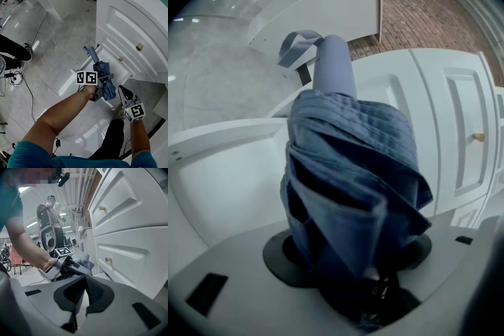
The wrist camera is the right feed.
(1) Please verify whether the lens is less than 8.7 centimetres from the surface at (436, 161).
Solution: No.
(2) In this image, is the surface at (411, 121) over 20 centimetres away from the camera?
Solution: No.
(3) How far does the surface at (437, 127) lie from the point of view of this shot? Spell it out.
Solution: Eleven centimetres.
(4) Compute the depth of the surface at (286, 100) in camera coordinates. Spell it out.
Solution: Twenty-one centimetres.
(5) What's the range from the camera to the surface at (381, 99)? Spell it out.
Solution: Thirteen centimetres.
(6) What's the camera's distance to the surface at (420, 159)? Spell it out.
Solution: Fourteen centimetres.
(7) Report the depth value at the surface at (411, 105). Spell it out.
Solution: Twelve centimetres.
